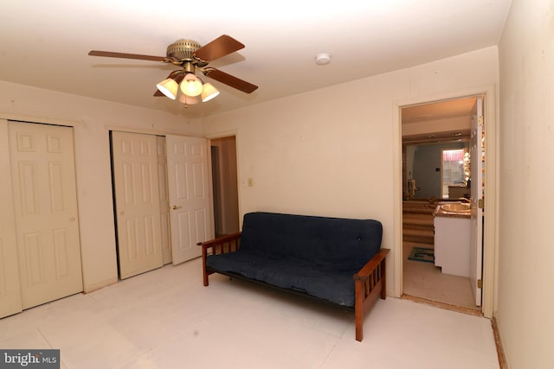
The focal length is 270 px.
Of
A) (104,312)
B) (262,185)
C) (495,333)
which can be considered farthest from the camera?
(262,185)

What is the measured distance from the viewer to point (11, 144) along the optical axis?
260 cm

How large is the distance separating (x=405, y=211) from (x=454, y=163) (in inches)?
124

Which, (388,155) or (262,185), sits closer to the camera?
(388,155)

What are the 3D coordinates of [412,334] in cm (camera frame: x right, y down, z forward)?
(107, 118, 211)

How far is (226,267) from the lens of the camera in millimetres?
2877

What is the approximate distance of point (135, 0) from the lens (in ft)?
4.76

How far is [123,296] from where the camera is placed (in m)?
2.94

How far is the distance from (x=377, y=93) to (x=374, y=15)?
1122 mm

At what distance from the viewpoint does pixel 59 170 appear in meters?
2.92

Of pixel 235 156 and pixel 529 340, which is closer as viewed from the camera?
pixel 529 340

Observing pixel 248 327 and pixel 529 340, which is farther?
pixel 248 327

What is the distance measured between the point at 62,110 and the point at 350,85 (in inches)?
123

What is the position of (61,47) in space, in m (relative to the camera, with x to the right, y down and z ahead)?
(-1.54, -0.99, 1.92)

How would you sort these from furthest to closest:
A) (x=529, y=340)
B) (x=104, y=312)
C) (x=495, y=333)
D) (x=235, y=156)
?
(x=235, y=156) → (x=104, y=312) → (x=495, y=333) → (x=529, y=340)

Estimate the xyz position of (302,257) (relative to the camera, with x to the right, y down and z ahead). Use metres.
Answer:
(0.28, 0.81, 2.94)

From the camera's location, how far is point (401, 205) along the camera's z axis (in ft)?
8.75

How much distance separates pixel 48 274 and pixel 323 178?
3.15m

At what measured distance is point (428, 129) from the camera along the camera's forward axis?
4859mm

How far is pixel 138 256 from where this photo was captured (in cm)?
358

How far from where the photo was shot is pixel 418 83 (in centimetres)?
247

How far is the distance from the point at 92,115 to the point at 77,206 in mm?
1082

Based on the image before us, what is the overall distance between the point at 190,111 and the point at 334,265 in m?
2.90
